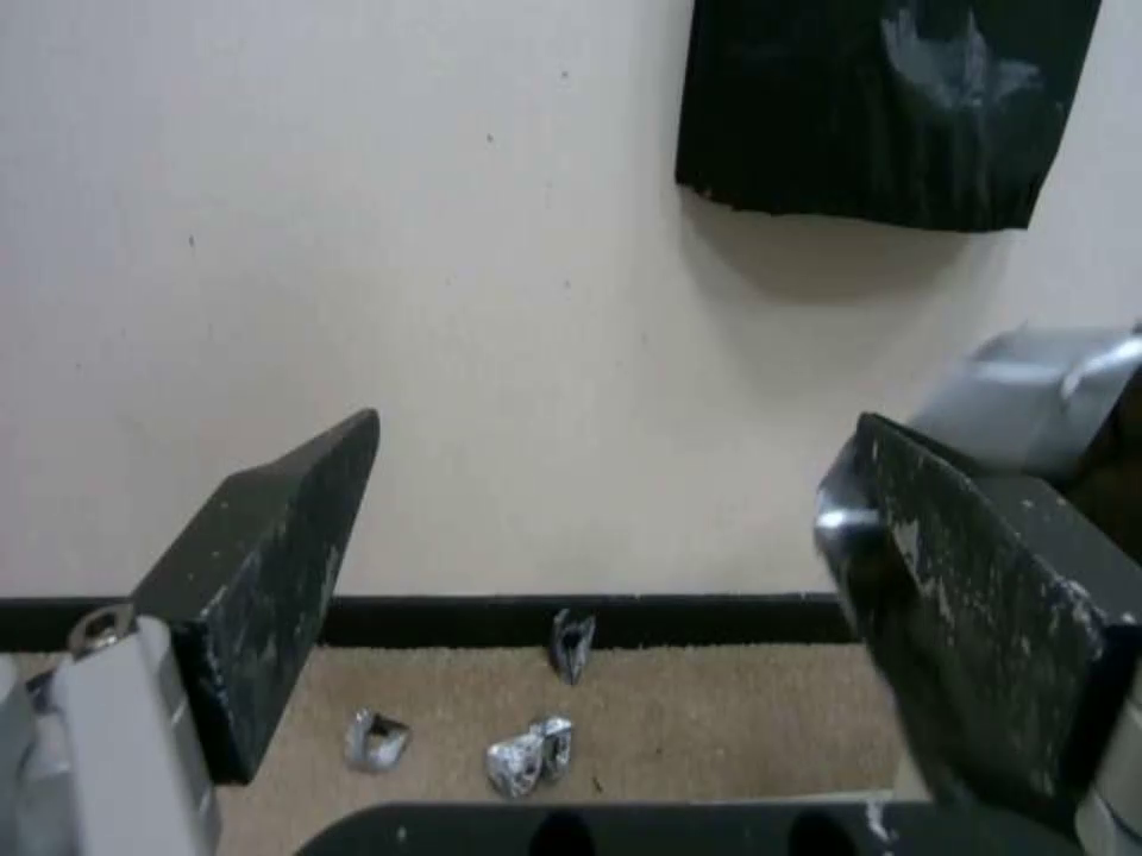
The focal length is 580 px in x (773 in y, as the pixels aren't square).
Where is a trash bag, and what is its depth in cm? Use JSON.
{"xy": [893, 111], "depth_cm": 43.5}
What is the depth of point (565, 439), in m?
0.60
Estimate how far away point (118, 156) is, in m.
0.48
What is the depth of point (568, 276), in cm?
53.9
